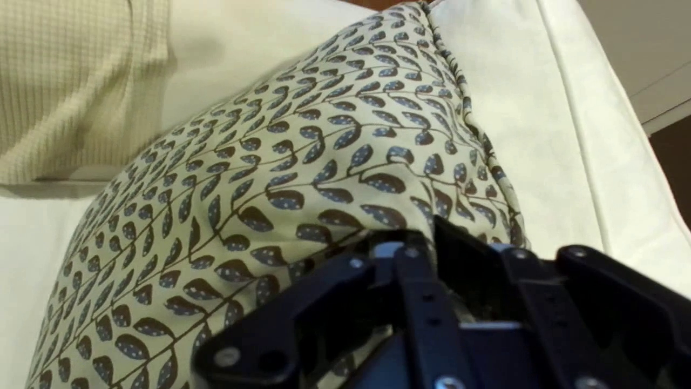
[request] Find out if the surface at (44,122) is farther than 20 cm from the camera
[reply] Yes.
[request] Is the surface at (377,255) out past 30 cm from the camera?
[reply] No.
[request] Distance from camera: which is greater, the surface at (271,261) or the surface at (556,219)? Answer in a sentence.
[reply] Ranking the surface at (271,261) and the surface at (556,219) by depth, the farther comes out as the surface at (556,219).
